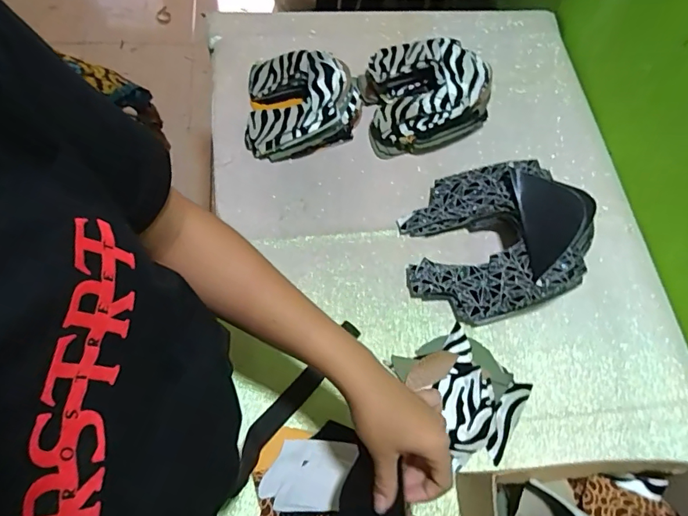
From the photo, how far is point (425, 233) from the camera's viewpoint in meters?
0.64

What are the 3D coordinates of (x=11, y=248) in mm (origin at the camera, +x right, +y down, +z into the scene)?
(-127, -4, 172)

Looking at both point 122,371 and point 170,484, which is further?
point 170,484

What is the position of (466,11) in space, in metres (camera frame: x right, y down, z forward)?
(0.212, -0.429, 0.821)

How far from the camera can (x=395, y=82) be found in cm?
71.0

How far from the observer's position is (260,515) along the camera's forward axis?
480 millimetres

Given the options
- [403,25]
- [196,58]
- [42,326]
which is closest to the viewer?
[42,326]

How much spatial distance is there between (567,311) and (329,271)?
0.32 metres

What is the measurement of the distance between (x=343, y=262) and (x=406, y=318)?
0.361 ft

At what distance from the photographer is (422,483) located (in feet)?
1.29

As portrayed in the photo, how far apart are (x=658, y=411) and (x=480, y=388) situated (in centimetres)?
21.6

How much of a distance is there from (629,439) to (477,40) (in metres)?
0.64

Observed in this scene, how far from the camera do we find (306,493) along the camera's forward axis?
0.49m

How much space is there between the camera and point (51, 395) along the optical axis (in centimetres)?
18.2

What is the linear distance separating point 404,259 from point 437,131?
190 mm

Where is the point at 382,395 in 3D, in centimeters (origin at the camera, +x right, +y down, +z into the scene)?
(3.0, 10.9, 37.1)

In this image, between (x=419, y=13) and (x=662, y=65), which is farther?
(x=419, y=13)

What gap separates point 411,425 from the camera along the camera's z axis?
37.0cm

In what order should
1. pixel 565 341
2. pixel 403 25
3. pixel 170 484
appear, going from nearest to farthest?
pixel 170 484, pixel 565 341, pixel 403 25

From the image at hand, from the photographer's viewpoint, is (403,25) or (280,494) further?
(403,25)

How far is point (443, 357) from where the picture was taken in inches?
21.85

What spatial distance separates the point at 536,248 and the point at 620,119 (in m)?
0.32

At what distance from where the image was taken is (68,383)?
0.618 ft
